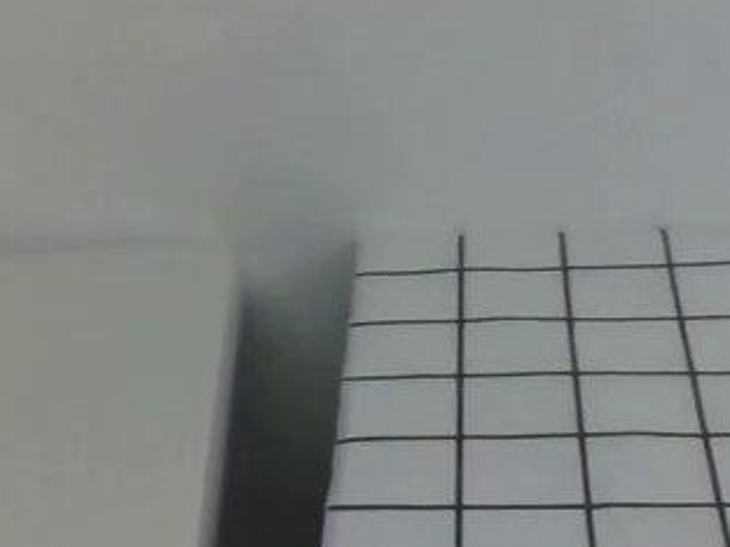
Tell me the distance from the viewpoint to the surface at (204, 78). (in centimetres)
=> about 68cm
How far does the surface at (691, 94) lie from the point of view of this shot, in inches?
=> about 26in
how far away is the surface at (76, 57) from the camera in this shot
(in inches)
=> about 27in
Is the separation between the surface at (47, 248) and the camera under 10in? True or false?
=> false
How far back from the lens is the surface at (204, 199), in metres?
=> about 0.72m
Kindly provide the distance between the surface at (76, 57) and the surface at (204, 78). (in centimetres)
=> about 6cm
